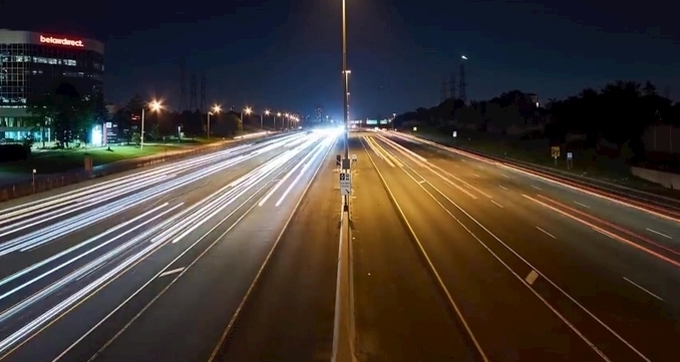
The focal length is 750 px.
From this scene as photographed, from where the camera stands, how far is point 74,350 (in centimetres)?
1328

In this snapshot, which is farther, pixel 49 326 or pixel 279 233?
pixel 279 233

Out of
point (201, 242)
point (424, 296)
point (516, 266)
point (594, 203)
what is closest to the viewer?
point (424, 296)

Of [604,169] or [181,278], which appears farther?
[604,169]

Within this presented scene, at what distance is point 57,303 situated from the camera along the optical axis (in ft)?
56.1

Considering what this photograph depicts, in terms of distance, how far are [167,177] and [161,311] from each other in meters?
41.8

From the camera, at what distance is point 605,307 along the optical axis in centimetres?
1663

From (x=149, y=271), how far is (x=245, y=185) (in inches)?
1155

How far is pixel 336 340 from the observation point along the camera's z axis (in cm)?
1275

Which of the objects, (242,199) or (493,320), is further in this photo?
(242,199)

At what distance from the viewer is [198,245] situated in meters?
25.9

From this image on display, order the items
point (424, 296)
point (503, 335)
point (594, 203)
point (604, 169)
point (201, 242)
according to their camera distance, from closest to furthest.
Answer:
point (503, 335)
point (424, 296)
point (201, 242)
point (594, 203)
point (604, 169)

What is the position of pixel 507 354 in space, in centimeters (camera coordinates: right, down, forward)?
(289, 298, 1306)

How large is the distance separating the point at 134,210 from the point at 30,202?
886 cm

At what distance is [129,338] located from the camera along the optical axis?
14030mm

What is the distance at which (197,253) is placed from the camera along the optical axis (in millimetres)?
24223

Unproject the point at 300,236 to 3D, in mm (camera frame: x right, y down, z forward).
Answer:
(-1476, 2048, 28031)

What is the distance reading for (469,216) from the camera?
112 ft

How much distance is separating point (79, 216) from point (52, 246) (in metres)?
9.13

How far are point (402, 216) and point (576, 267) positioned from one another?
503 inches

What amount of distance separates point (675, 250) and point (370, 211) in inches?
567

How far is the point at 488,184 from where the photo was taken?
51392 mm

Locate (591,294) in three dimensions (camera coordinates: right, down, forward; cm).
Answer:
(597, 269, 1795)
